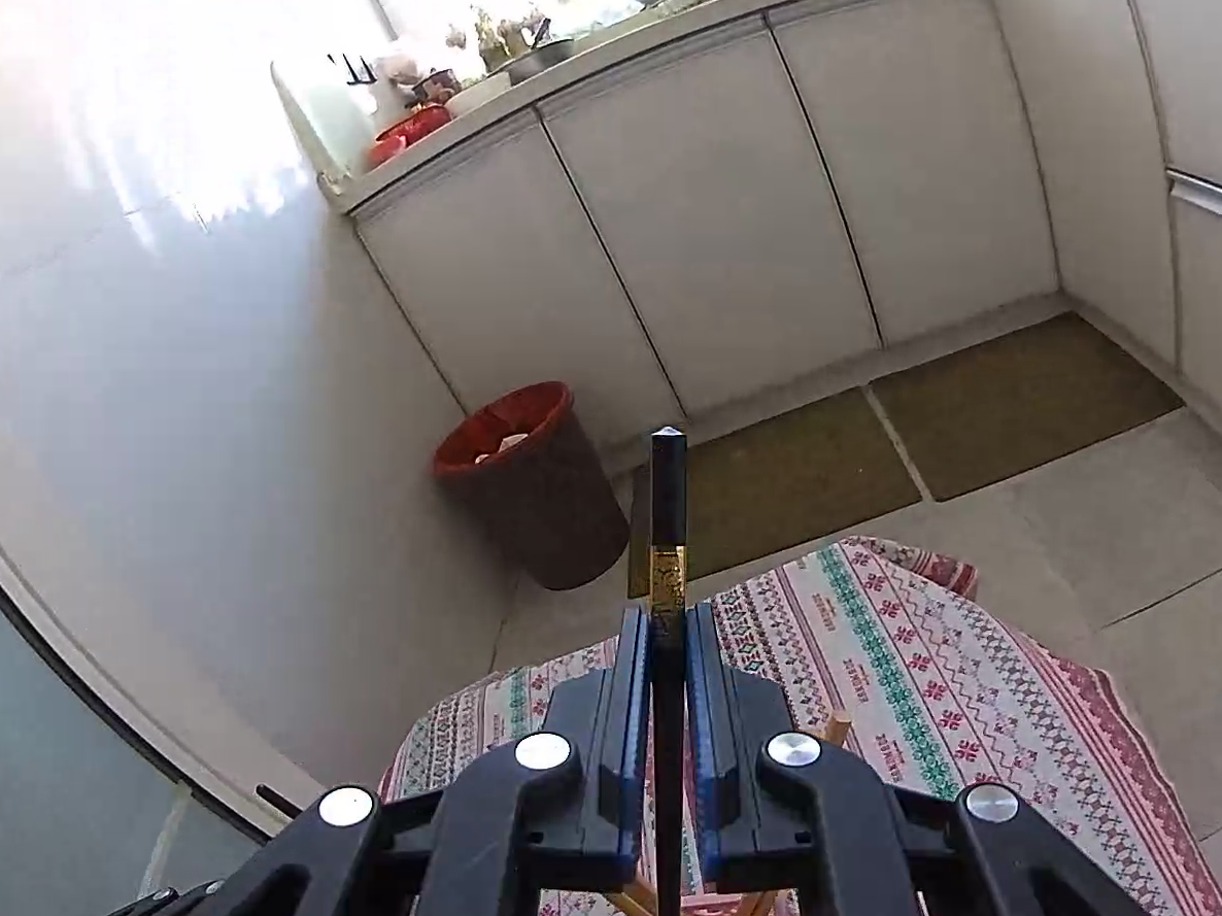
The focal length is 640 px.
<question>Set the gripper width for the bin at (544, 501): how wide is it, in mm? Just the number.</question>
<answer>228</answer>
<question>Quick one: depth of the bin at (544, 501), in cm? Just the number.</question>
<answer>100.0</answer>
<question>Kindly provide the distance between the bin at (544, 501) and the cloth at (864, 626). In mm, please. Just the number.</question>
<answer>641</answer>
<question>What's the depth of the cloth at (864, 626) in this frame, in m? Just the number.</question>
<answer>0.468</answer>
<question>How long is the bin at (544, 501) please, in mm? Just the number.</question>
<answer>363</answer>
